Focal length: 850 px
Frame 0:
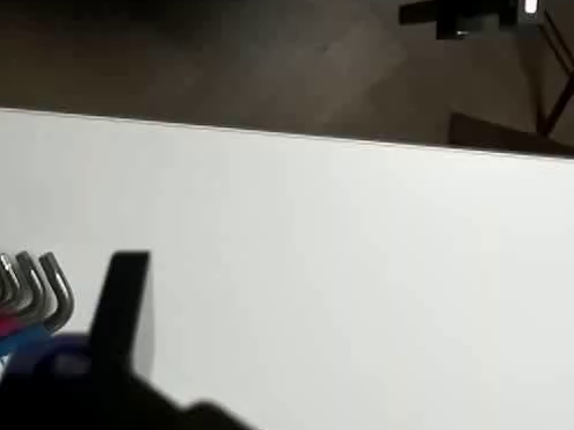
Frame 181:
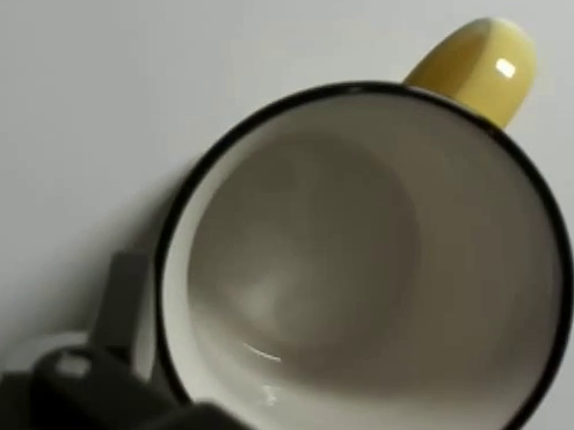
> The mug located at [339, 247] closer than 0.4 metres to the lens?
Yep.
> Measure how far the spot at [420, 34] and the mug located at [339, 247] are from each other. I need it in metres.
~0.08 metres.
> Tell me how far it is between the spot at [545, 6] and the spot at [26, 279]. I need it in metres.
~0.19 metres.
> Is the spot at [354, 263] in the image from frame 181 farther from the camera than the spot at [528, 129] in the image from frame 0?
Nope.
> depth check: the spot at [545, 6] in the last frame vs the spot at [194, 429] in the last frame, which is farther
The spot at [545, 6] in the last frame.
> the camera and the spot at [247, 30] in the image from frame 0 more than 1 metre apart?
Yep.
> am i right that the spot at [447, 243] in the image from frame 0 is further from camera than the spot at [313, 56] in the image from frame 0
Nope.
